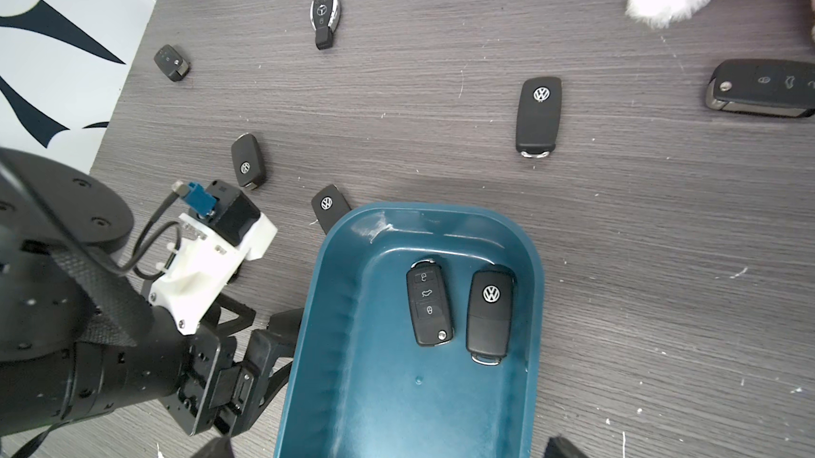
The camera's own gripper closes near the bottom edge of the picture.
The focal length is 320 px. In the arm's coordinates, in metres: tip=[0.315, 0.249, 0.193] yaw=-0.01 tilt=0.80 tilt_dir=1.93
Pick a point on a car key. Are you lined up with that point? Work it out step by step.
Car key: pixel (775, 87)
Spot straight below the gripper: (476, 397)
Error right in the picture ≈ 0.220 m
Error up in the picture ≈ 0.202 m
Picture right, in the arm's axes = (cos(yaw), sin(yaw)) = (cos(-0.01), sin(-0.01)) = (1.000, -0.010)
Picture up, in the arm's axes = (-sin(yaw), cos(yaw)) = (0.010, 1.000)
Move = error right · picture right + error up · picture up = 0.220 · (1.000, -0.010) + 0.202 · (0.010, 1.000) = (0.222, 0.200) m
Target = tip + move = (0.315, 0.249) + (0.222, 0.200) = (0.537, 0.449) m
Length of the move = √(0.222² + 0.200²) = 0.299 m
Lined up (within 0.02 m)? 0.299 ≥ 0.02, so no
